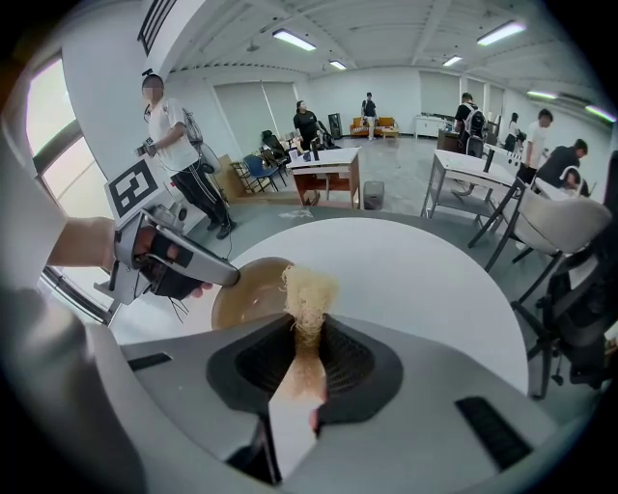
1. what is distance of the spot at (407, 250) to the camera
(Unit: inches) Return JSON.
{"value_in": 7.7}
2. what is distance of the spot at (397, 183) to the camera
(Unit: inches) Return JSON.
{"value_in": 82.1}
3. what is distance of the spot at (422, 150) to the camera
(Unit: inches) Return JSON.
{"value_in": 117.6}
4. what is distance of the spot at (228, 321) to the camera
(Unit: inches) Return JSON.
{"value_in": 5.8}
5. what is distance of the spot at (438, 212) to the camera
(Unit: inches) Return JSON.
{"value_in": 43.2}
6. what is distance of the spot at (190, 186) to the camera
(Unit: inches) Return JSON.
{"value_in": 51.4}
